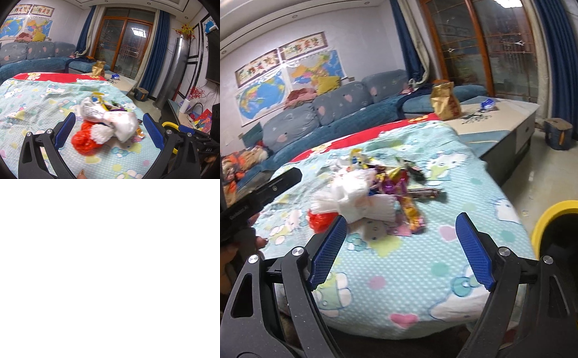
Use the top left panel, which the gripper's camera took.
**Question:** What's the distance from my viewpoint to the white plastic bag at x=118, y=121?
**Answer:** 0.168 m.

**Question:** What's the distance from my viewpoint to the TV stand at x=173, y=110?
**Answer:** 0.847 m.

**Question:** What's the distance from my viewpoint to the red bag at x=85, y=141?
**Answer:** 0.151 m.

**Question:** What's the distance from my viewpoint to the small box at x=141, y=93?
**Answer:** 1.787 m.

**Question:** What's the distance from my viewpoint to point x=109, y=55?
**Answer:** 2.536 m.

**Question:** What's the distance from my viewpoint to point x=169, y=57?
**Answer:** 1.635 m.

